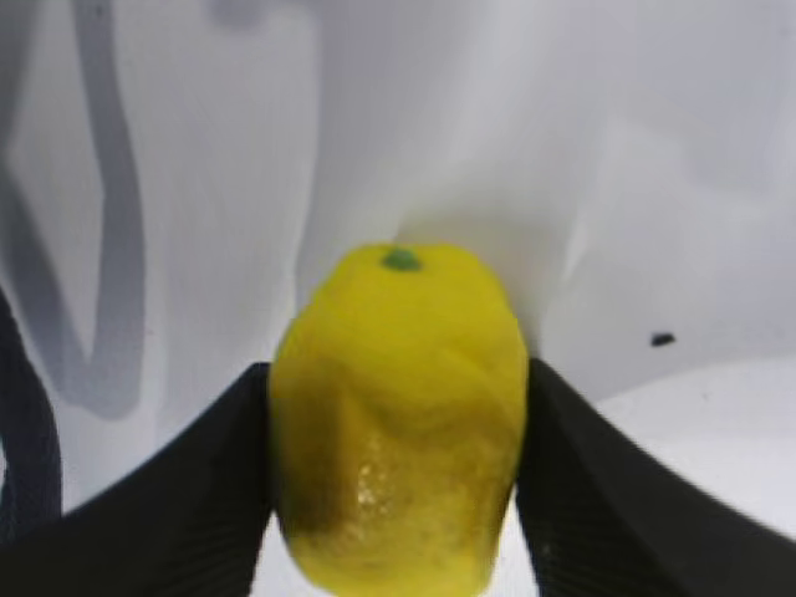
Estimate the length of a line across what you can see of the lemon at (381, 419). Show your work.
Actual size ≈ 4.3 cm
Endpoints: (271, 419), (525, 419)
Size in pixels = 525 − 271 = 254 px
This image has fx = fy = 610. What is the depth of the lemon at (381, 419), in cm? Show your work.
Depth = focal length × actual size ÷ size in pixels = 610 × 4.3 ÷ 254 = 10.3 cm
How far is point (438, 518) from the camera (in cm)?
9.9
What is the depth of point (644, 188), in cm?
10.8
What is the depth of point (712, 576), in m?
0.057
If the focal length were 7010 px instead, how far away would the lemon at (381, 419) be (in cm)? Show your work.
Depth = focal length × actual size ÷ size in pixels = 7010 × 4.3 ÷ 254 = 118.7 cm
